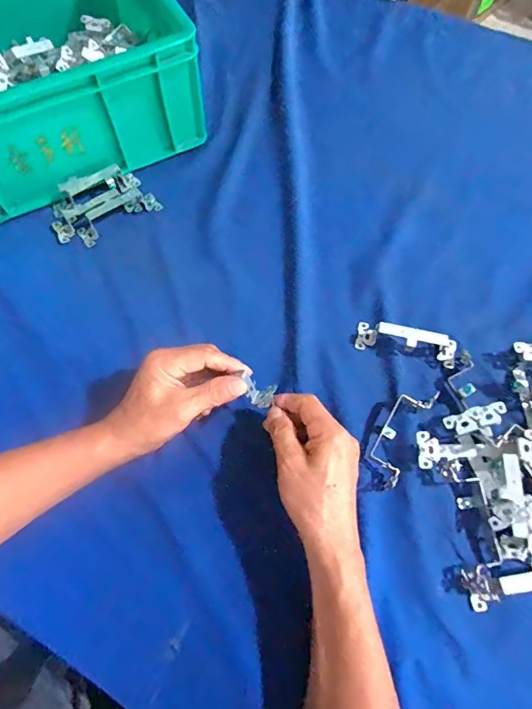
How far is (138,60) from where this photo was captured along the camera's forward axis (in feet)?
1.509

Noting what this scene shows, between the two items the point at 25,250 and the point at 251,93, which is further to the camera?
the point at 251,93

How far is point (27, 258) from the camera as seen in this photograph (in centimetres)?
51.7

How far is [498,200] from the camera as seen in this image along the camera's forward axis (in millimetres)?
566

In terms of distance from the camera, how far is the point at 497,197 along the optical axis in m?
0.567

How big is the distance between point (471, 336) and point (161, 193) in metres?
0.417

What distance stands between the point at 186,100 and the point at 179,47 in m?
0.065

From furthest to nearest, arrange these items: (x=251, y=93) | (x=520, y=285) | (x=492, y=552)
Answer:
(x=251, y=93) → (x=520, y=285) → (x=492, y=552)

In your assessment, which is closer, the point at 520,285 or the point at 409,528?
the point at 409,528

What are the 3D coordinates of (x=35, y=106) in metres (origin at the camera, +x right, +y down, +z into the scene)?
(-0.238, -0.257, 0.446)

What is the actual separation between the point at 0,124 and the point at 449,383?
53.5cm

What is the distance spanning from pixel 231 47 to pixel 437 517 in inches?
28.71

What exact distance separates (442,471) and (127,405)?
29.5cm

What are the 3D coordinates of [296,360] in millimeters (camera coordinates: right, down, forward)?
(32, 6, 469)

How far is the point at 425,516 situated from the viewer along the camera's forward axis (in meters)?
0.406

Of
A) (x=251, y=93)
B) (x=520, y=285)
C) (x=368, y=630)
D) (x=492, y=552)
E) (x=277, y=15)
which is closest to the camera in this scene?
(x=368, y=630)

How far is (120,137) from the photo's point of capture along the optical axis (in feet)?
1.728

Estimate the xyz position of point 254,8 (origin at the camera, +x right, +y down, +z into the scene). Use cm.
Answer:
(-1.9, -57.4, 71.8)

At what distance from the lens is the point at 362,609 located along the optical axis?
1.056 feet

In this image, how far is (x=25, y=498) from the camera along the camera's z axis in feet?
1.175

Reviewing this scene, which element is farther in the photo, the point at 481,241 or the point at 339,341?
the point at 481,241

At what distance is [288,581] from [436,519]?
0.146 m

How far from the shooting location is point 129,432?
0.370 meters
